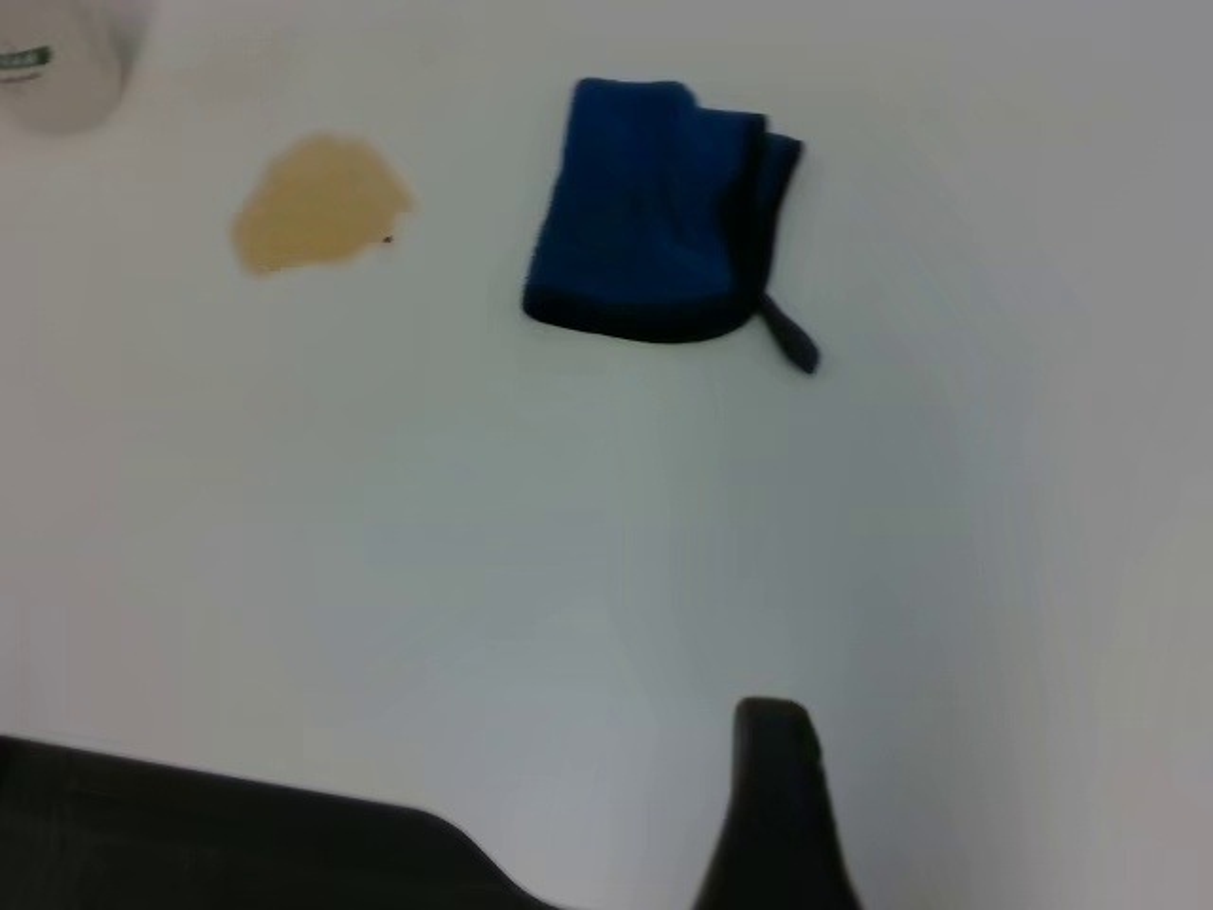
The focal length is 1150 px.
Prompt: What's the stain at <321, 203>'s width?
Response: I'd estimate 80 mm.

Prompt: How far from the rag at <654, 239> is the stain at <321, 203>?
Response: ~157 mm

